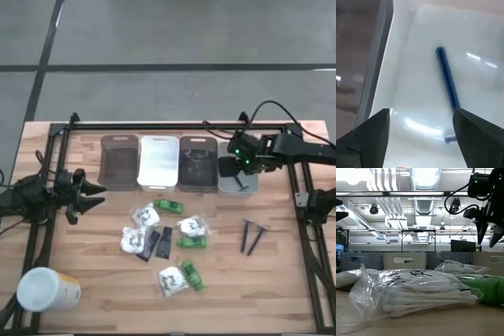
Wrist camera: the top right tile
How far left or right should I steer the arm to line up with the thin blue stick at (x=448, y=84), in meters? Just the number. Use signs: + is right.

0.037

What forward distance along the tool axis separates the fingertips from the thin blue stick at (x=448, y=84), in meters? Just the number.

0.096

